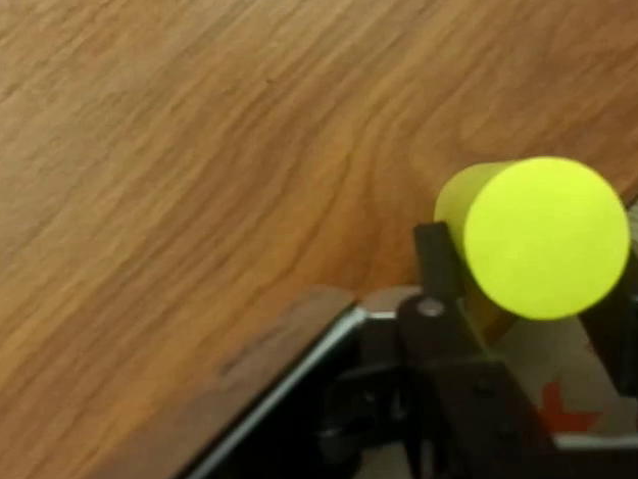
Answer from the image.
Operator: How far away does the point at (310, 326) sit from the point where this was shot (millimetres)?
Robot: Its depth is about 123 mm.
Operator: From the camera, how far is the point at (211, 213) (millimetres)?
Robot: 198 mm, roughly.
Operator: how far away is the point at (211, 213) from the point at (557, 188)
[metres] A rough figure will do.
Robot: It comes to 0.10 m.
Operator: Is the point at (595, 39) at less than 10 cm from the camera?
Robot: no
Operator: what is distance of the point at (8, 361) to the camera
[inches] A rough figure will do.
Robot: About 8 in from the camera.
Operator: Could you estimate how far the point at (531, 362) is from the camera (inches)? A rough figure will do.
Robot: The camera is 8 in from the point at (531, 362).
